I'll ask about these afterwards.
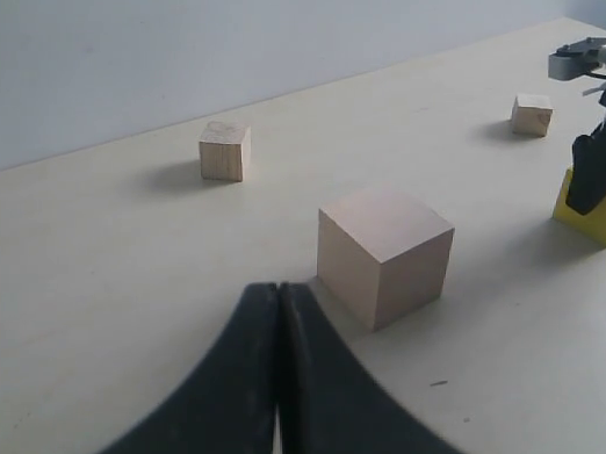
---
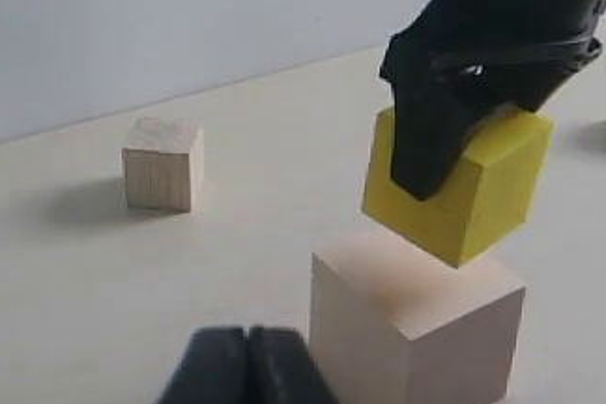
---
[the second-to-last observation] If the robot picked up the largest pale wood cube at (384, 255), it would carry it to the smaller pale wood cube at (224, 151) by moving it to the left in the frame.
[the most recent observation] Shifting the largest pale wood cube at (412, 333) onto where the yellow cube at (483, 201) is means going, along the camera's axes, 3 centimeters to the right, 6 centimeters up and 2 centimeters back.
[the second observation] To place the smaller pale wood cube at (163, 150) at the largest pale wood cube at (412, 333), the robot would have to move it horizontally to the right in the image.
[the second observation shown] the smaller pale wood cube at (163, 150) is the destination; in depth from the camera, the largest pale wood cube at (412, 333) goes farther
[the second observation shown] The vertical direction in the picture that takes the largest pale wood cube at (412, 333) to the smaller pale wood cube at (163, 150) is up.
